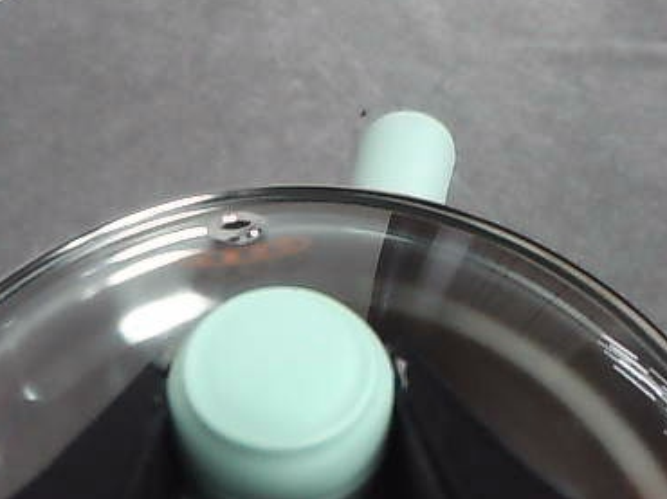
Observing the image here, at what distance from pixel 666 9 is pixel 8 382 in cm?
49.8

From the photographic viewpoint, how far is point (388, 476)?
10.5 cm

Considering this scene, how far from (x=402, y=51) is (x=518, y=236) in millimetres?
347

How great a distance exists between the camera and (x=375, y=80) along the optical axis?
0.488 metres

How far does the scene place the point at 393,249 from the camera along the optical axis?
0.623ft

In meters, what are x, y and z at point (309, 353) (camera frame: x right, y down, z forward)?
(-0.003, 0.014, 0.112)

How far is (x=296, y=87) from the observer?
48.3cm

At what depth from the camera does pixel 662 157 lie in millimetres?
437

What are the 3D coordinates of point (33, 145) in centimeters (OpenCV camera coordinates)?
(-16.9, -5.9, 44.9)

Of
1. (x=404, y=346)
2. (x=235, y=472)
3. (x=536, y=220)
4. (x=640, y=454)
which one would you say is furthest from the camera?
(x=536, y=220)

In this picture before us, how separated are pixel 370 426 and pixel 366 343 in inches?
0.48

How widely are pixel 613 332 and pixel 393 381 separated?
0.261 feet

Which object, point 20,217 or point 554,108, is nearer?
point 20,217

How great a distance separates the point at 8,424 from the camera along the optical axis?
0.539 ft

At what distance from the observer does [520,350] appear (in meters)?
0.179

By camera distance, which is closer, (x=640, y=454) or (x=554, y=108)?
(x=640, y=454)

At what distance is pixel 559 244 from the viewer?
39.6cm

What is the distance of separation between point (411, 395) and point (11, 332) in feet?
0.331

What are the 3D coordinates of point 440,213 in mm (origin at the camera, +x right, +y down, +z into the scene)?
(25, -8, 190)

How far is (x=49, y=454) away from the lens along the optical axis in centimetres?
16.6

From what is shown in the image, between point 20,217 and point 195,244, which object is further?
point 20,217

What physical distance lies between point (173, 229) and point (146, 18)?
392mm

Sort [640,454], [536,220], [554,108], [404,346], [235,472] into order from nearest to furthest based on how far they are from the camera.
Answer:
[235,472] → [640,454] → [404,346] → [536,220] → [554,108]
